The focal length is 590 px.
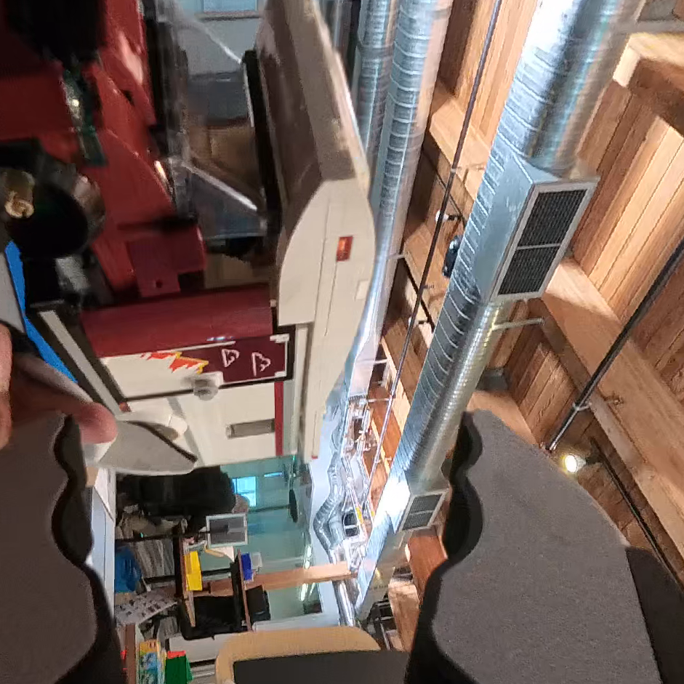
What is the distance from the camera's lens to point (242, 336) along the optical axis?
0.526 ft

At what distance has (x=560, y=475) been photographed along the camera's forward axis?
10.5 cm

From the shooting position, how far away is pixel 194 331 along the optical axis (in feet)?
0.497

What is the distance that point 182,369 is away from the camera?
17.1 centimetres

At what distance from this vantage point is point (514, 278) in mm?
3326

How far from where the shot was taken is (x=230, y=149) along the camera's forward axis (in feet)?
0.446

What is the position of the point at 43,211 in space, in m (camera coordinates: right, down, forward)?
(-0.063, -0.026, 0.122)

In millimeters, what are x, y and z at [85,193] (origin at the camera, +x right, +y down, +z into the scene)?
(-51, -28, 116)

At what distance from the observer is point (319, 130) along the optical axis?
0.130 meters

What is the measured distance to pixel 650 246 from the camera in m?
3.480

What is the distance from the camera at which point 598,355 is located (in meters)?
3.457

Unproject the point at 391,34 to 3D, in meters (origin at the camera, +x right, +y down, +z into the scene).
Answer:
(0.345, -2.501, 5.607)
